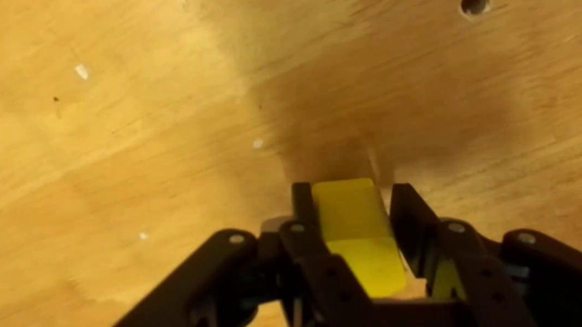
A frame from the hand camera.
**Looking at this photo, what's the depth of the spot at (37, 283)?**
0.232 m

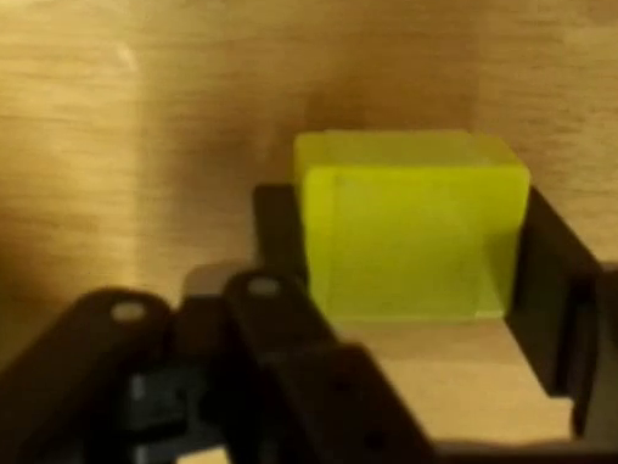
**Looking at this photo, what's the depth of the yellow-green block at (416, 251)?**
0.154 m

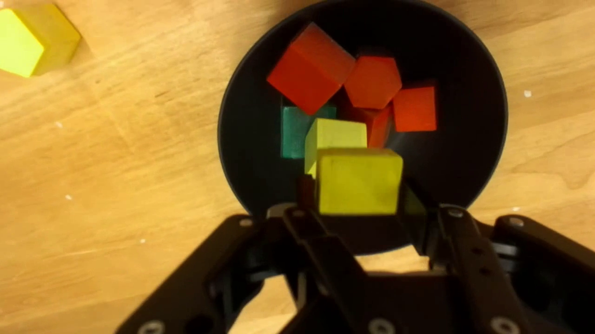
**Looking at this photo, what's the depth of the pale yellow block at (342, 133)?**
0.207 m

